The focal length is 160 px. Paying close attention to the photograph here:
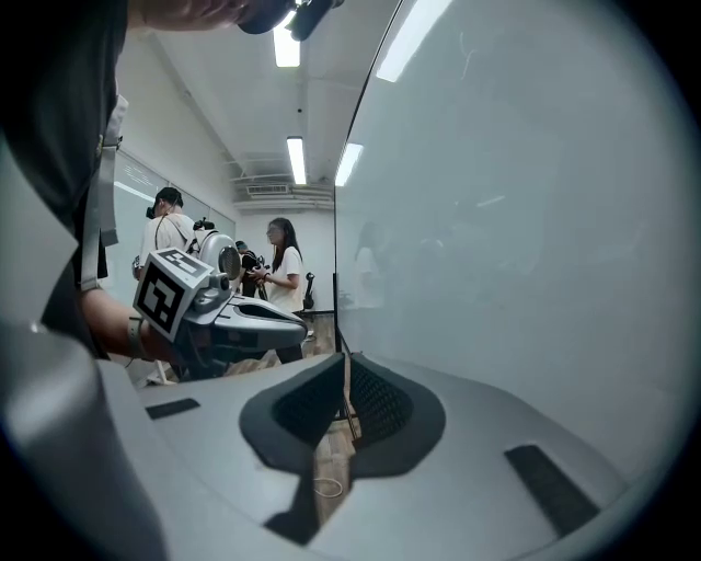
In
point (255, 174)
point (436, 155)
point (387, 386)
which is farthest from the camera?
point (255, 174)

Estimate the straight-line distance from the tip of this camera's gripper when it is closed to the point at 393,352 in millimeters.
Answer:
205

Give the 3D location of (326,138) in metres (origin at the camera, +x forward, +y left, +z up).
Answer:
(2.420, 0.437, 2.458)

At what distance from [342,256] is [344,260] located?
0.183 feet

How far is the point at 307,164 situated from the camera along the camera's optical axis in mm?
3011

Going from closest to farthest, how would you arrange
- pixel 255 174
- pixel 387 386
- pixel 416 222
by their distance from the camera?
pixel 387 386
pixel 416 222
pixel 255 174

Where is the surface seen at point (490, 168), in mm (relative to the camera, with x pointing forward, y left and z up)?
(95, -111, 88)

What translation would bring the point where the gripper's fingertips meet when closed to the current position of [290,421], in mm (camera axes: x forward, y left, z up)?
(-46, 21, -14)

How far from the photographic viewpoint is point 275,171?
3.144 meters

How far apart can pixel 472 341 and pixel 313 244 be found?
13.096 feet

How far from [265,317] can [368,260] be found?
0.265 meters

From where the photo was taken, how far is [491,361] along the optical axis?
104 mm

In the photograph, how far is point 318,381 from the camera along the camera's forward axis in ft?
0.257

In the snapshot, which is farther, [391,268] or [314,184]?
[314,184]

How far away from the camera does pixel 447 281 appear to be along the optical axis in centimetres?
15.9

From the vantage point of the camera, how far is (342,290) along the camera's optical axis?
790mm

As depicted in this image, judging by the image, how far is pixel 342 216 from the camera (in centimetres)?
73.5

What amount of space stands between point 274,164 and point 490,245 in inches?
161.19

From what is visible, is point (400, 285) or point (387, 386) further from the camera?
point (400, 285)

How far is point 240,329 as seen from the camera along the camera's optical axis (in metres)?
0.142

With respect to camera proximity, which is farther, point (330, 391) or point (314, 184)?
point (314, 184)

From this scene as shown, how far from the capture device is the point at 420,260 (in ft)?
0.668

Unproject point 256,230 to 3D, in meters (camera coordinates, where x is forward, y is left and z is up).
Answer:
(3.824, 2.422, 1.192)

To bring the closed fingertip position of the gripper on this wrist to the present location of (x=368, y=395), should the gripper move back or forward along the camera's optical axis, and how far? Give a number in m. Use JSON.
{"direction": "back", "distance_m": 0.022}

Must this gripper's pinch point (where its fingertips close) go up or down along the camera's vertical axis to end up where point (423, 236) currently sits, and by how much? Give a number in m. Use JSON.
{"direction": "up", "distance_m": 0.104}

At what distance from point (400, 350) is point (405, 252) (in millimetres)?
156

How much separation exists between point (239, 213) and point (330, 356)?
5071 millimetres
